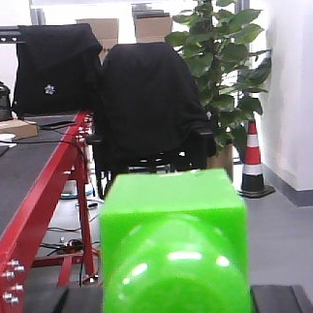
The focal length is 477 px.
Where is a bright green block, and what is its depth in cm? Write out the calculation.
Position in the image: (175, 251)
Endpoints: (103, 305), (251, 301)
Span in the image = √((251 - 103)² + (305 - 301)²) = 148 px
Actual span ≈ 2.9 cm
Distance = focal length × actual span / span in the image = 477 × 2.9 / 148 = 9.3 cm
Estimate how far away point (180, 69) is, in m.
2.56
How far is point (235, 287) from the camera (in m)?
0.09
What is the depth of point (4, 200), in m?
1.20
